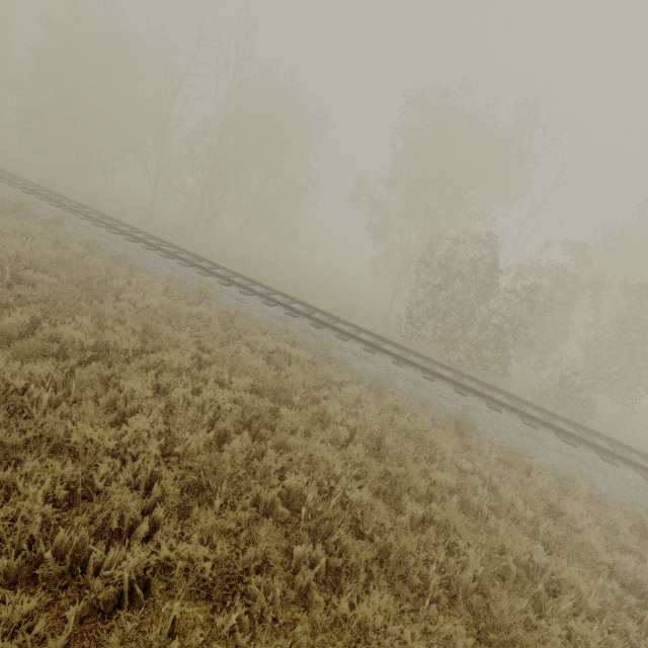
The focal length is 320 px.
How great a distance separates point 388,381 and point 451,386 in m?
2.39

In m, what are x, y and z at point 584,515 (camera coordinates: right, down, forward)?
(4.86, 3.57, 6.04)

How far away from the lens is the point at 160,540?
9.60ft

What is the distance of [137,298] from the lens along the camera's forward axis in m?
8.47

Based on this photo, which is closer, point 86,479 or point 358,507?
point 86,479

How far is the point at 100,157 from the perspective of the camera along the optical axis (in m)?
31.1

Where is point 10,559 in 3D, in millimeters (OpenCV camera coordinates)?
(-2569, 1930, 2656)

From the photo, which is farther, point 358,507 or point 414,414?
point 414,414

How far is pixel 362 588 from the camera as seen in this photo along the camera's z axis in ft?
12.2

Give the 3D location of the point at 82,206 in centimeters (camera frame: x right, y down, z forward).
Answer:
(-1257, -614, 1686)

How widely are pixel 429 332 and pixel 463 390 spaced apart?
14.9 ft

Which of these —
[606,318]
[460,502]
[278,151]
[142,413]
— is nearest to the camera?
[142,413]

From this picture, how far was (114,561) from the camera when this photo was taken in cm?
285

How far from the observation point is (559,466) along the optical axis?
24.7 feet

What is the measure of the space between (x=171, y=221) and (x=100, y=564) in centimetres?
2956

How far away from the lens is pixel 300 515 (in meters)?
4.36

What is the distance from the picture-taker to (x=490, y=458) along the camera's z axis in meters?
7.04

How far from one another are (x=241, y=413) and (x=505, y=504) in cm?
484

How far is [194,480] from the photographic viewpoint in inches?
160

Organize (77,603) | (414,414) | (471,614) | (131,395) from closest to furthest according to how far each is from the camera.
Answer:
(77,603)
(471,614)
(131,395)
(414,414)

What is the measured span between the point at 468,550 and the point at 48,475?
4.95 meters

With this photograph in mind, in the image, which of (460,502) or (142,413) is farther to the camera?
(460,502)

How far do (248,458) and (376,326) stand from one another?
1268 cm
